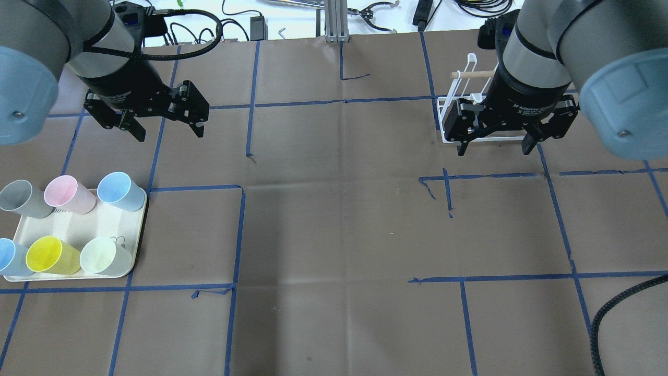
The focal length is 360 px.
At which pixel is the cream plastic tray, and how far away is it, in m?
(105, 220), 0.873 m
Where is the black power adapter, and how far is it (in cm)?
(258, 27), 121.2 cm
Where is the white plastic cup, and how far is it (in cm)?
(100, 255), 80.3 cm
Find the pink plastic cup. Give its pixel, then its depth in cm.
(63, 192), 86.2 cm
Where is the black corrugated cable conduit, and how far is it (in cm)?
(597, 360), 69.9 cm
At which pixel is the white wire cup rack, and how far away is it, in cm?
(469, 85), 97.5 cm
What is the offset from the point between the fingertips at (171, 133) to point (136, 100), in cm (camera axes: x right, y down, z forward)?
1.5, -2.1, -12.7
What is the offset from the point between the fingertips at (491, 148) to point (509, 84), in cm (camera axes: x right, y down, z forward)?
-4.4, -5.3, -14.7
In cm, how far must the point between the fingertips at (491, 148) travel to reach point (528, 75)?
19.0
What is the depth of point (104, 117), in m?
0.50
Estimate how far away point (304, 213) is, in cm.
86.0
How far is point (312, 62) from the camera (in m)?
1.04
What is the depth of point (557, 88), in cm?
38.2
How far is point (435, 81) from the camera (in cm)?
99.3
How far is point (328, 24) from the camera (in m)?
1.02
